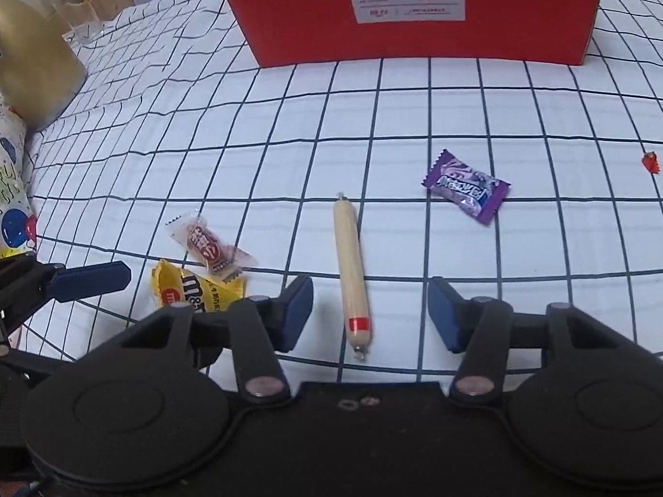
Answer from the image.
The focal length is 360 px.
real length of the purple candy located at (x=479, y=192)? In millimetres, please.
43 millimetres
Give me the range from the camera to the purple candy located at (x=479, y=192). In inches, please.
7.3 inches
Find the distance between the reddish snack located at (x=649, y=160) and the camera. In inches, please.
7.0 inches
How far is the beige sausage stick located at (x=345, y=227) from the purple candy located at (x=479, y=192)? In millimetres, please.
74 millimetres
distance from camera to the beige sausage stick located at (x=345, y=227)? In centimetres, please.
18.8 centimetres
